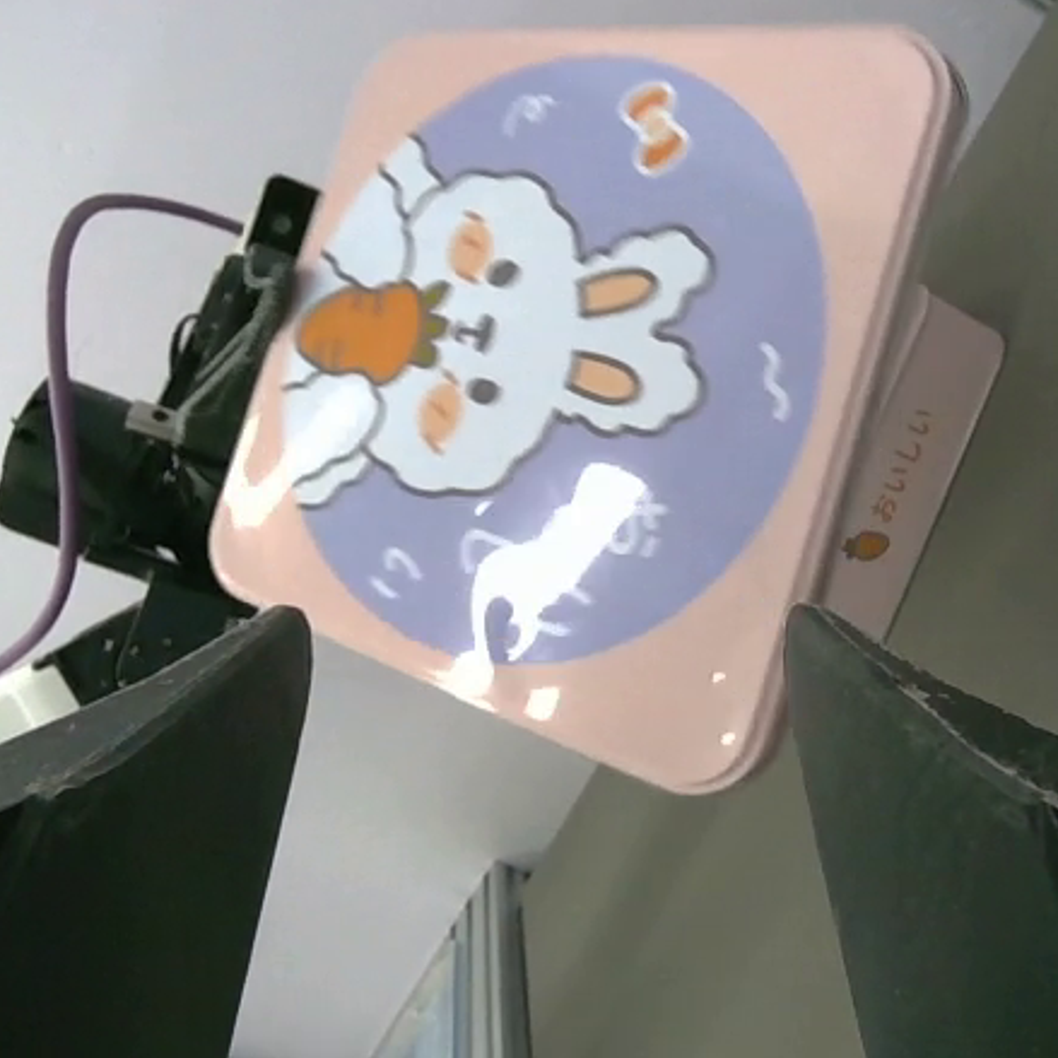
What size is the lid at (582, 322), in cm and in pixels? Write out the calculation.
True size ≈ 17.8 cm
Edges: (472, 699), (669, 31)
Size in pixels = √((669 - 472)² + (699 - 31)²) = 696 px
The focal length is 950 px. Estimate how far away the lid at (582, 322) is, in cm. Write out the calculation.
Depth = focal length · true size / size in pixels = 950 · 17.8 / 696 = 24.3 cm
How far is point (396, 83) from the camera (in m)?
0.285
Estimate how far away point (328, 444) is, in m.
0.273
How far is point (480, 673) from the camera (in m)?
0.238
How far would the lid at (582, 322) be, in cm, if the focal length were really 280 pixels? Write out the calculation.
Depth = focal length · true size / size in pixels = 280 · 17.8 / 696 = 7.2 cm
